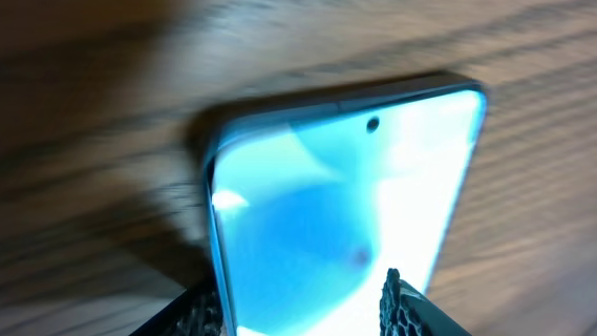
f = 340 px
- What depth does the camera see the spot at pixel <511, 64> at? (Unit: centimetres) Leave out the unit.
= 9.8
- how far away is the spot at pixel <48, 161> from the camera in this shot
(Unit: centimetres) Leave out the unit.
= 6.3
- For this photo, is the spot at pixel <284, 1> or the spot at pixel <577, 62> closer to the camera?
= spot at pixel <284, 1>
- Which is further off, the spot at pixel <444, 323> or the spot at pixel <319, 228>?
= spot at pixel <319, 228>
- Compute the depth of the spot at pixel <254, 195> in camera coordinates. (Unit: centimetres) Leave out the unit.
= 7.7
